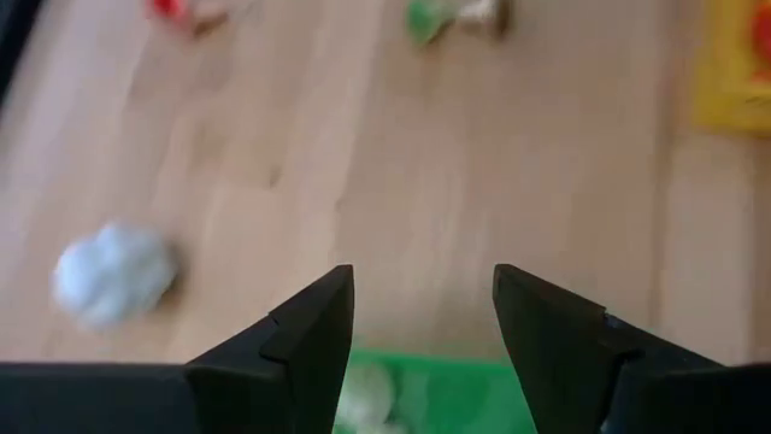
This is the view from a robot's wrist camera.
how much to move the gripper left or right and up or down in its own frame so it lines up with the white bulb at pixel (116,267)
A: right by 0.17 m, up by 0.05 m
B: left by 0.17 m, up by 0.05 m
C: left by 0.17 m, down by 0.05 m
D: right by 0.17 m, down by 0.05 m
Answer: C
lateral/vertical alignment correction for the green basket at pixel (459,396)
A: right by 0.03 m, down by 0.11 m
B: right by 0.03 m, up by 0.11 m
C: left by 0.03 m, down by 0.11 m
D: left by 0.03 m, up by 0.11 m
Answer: A
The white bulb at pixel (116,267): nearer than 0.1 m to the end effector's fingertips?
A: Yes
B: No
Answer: B
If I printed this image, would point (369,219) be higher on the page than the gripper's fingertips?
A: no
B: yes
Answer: B
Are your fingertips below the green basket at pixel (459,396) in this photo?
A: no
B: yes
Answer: A
